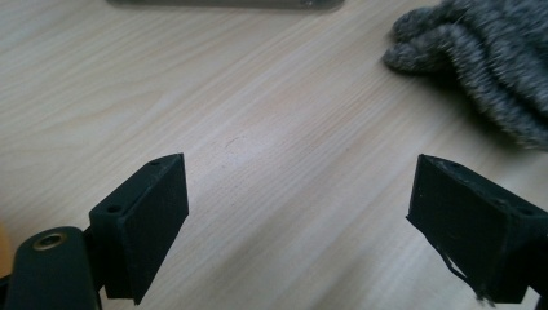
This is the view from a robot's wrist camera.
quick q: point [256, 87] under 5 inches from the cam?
no
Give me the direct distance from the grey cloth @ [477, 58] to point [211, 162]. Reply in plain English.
From the grey cloth @ [477, 58] to point [211, 162] it is 5.5 inches.
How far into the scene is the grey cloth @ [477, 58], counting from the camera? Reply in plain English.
Seen from the camera, the grey cloth @ [477, 58] lies at a depth of 5.2 inches.
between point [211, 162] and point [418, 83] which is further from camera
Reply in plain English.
Between point [211, 162] and point [418, 83], the more distant from the lens is point [418, 83].
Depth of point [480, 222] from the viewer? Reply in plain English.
The z-distance from the camera to point [480, 222] is 2.6 inches.
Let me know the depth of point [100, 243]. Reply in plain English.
Point [100, 243] sits 2.4 inches from the camera.
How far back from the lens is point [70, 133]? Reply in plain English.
The camera is separated from point [70, 133] by 6.3 inches.
